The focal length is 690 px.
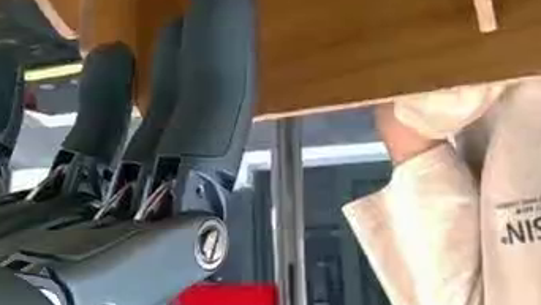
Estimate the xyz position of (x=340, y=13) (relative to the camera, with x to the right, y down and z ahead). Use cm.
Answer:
(1.9, -3.8, 19.0)

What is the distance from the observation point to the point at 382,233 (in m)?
0.808

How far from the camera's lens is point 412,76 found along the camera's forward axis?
0.179 m

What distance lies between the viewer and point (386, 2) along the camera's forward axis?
186 mm

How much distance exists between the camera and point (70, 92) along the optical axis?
0.396 m

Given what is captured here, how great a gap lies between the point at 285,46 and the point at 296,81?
0.44 inches

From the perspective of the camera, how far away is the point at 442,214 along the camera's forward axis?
0.772 metres

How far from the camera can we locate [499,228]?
765 millimetres

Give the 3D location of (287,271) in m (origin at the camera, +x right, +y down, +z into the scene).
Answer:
(0.025, 0.223, 1.356)

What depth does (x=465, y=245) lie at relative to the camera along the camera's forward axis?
775 millimetres

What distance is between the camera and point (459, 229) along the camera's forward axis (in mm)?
774

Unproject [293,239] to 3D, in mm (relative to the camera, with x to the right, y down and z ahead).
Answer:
(38, 167, 1391)

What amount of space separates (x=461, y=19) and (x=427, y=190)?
0.611m

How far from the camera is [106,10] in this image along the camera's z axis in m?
0.193

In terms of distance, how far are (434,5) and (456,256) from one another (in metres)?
0.628
